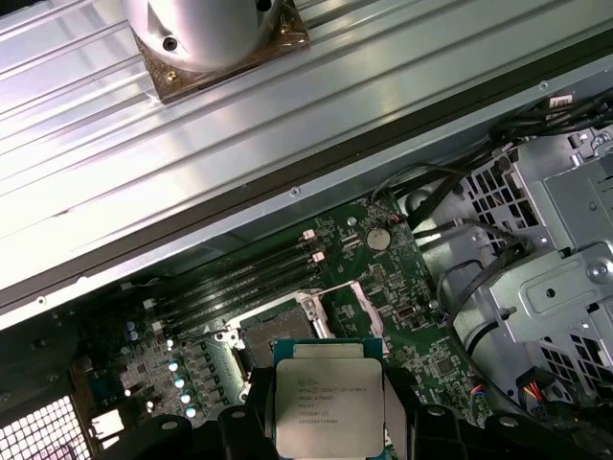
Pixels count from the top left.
How far away from the viewer does the spot at (307, 120) sit?
=> 36.4 cm
Does the spot at (167, 248) appear closer to the camera than the spot at (272, 287) in this picture?
=> yes
What's the range from the camera to the spot at (314, 284)?
=> 33.2 cm
What's the camera depth reading for the spot at (533, 232)?
=> 26.7 cm
I need to know which is nearer the camera, the spot at (84, 380) or the spot at (85, 55).
=> the spot at (84, 380)
How far is the spot at (272, 287) from the spot at (314, 284)?
=> 3.7 cm
